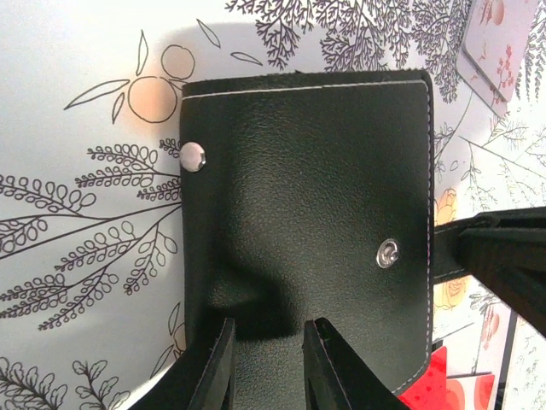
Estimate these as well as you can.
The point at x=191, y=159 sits 82 mm from the camera.
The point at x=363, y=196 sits 106 mm from the camera.
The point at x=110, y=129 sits 79 mm from the camera.
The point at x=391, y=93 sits 105 mm from the camera.
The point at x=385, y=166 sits 109 mm from the camera.
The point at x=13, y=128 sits 69 mm from the camera.
